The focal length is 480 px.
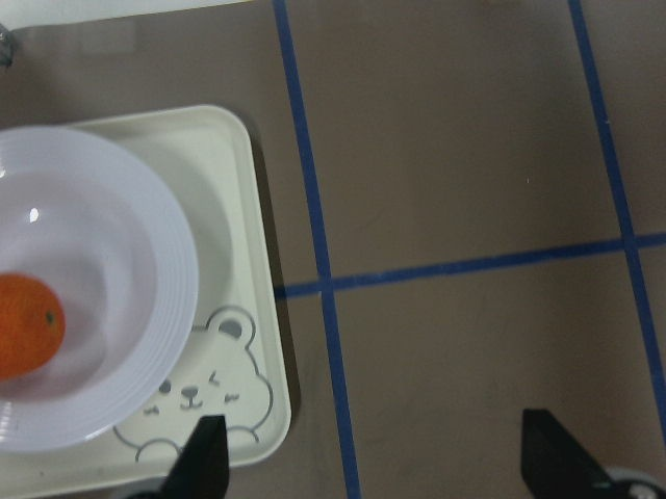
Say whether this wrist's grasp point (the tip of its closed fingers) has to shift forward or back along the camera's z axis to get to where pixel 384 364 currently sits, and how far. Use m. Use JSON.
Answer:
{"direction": "forward", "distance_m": 0.196}

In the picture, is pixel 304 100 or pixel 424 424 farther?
pixel 304 100

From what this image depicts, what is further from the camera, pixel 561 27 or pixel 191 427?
pixel 561 27

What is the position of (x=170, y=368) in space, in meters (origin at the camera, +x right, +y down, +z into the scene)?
(-0.119, 0.086, 0.350)

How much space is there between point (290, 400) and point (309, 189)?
0.157 metres

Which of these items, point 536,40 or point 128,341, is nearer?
point 128,341

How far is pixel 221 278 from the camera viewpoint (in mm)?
359

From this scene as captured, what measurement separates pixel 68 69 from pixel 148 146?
9.1 centimetres

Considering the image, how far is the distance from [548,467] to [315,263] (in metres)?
0.251

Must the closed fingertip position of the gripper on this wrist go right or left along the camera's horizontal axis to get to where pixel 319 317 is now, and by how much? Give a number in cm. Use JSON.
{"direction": "left", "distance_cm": 2.3}

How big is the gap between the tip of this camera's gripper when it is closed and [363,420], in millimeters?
203

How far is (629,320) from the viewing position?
1.193 ft

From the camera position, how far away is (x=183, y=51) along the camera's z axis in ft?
1.243

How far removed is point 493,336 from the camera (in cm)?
36.0

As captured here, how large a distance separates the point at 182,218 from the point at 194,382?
0.395 feet

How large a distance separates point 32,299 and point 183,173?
134mm

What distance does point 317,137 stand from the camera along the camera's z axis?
1.226ft

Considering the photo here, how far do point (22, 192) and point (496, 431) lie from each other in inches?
15.37

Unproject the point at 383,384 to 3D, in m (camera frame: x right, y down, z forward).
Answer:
(0.035, 0.099, 0.355)

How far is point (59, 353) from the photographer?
35.0 cm

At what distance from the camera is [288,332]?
1.172 feet

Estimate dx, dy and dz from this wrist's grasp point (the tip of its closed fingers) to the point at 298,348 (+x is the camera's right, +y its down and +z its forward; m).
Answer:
(-0.039, 0.015, 0.196)

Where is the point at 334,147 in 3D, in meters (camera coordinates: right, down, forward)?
(0.000, -0.079, 0.373)

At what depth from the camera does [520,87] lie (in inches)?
15.00

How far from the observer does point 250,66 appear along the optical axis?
0.379 m
